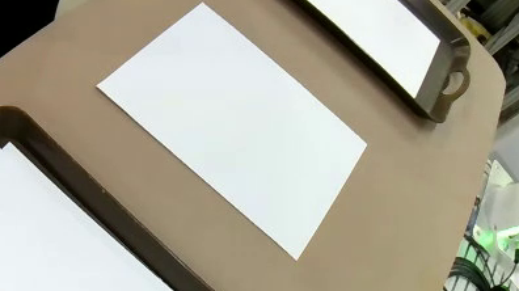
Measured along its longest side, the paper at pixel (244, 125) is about 29.3 centimetres.
